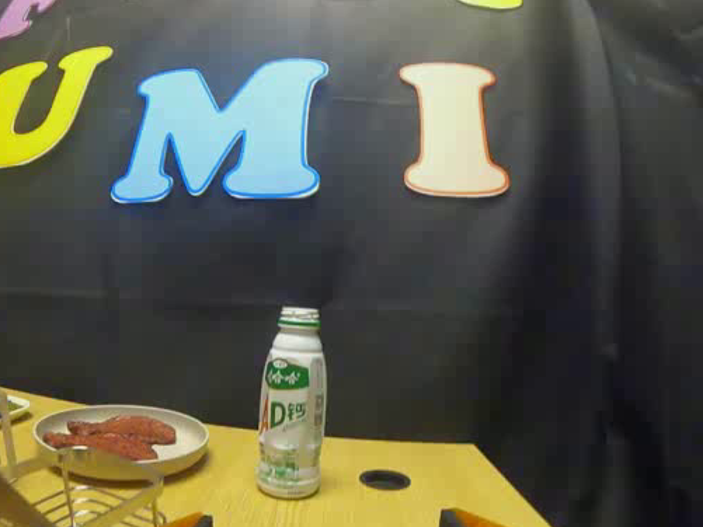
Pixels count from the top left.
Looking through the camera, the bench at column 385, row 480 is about 0.41 m away.
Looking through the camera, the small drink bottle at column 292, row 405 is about 0.36 m away.
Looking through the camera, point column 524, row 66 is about 0.73 m away.
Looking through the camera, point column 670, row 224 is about 0.57 m away.
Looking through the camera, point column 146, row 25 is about 0.75 m away.
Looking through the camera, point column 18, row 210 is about 0.67 m away.
